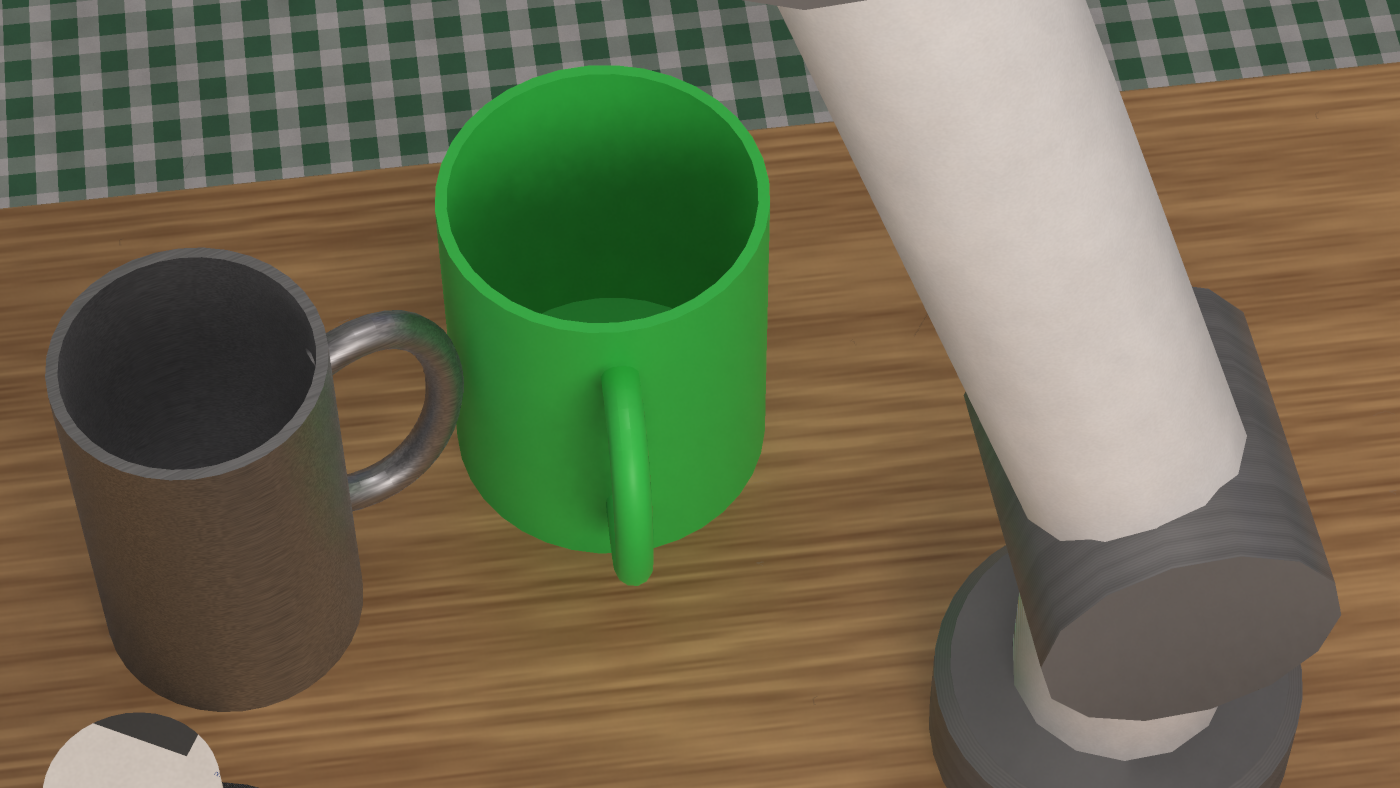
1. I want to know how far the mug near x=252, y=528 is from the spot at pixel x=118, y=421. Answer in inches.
2.7
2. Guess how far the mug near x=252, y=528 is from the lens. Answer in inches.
36.6
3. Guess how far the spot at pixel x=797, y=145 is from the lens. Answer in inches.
43.4
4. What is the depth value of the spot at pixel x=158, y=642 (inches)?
38.3
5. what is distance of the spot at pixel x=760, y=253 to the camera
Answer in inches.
37.8
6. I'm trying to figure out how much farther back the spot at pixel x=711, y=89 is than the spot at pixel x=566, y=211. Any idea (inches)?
43.4
